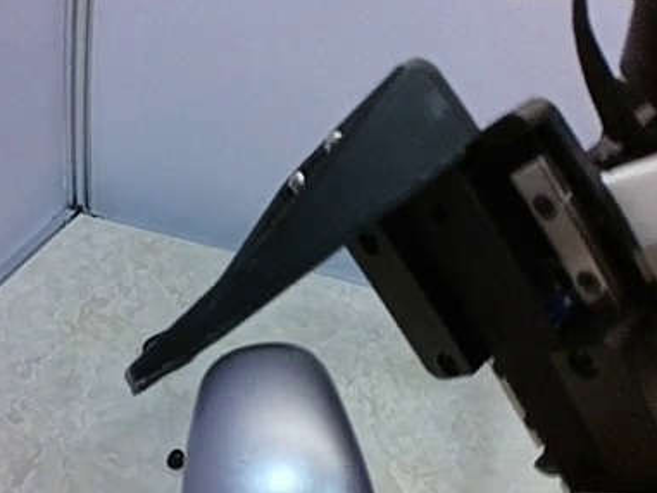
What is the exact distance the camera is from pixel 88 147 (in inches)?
33.81

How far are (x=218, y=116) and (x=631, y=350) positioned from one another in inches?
29.72

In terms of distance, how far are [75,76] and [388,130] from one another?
81.8 cm

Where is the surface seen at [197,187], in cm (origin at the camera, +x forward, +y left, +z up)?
(86.4, 19.6, 9.0)

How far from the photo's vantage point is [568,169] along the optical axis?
0.12 m

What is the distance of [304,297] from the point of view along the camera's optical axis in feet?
2.51

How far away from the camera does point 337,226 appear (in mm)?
102

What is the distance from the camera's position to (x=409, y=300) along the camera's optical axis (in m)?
0.15

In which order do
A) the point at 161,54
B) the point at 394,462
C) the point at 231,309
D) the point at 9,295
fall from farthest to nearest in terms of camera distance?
the point at 161,54 → the point at 9,295 → the point at 394,462 → the point at 231,309

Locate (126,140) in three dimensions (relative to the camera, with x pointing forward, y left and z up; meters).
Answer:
(0.848, 0.304, 0.164)

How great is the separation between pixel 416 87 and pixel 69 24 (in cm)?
80.1

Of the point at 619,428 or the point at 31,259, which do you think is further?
the point at 31,259

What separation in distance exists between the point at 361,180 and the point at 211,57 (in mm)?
726

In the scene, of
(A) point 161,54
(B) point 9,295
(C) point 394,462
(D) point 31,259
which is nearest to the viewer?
(C) point 394,462

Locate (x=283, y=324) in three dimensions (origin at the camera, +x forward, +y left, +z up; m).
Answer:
(0.708, 0.054, -0.095)

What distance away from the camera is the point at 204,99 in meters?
0.80

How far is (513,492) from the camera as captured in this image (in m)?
0.55

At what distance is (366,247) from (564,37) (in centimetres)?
64.3

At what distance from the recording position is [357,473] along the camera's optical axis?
8.0 cm

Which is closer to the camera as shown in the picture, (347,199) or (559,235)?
(347,199)

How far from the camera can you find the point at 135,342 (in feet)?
2.07

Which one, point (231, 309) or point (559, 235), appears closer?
point (231, 309)

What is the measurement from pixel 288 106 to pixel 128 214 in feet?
1.08
